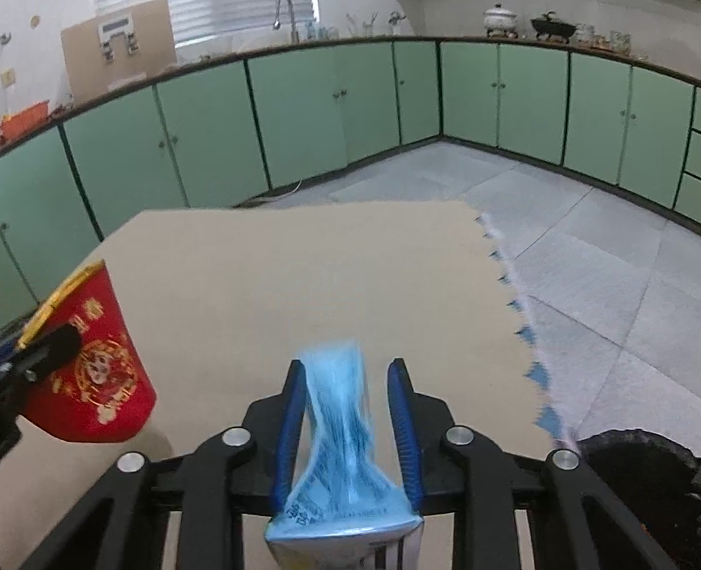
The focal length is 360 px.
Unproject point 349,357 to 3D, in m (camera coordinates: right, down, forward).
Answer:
(0.000, 0.027, 0.130)

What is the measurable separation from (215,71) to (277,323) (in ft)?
4.933

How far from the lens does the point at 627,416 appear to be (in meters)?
0.639

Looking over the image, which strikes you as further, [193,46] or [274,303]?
[193,46]

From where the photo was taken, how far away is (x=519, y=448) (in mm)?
178

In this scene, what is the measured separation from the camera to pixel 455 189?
1.711 m

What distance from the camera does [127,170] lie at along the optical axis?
4.150 feet

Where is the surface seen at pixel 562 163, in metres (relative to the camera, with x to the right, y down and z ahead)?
(1.258, -0.717, 1.750)

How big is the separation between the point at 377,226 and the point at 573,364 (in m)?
0.745

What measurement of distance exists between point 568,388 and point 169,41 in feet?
6.812

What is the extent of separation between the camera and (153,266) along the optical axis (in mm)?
405

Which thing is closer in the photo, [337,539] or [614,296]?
[337,539]

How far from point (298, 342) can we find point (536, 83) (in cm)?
211.6

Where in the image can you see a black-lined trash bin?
(653, 498)

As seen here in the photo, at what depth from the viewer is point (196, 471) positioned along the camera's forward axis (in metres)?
0.065

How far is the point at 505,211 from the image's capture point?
1.484 meters

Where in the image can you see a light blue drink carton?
(344,469)

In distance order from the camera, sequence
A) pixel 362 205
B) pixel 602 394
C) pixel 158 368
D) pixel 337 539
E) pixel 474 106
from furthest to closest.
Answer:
pixel 474 106, pixel 602 394, pixel 362 205, pixel 158 368, pixel 337 539

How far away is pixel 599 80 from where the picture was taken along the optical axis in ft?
4.236
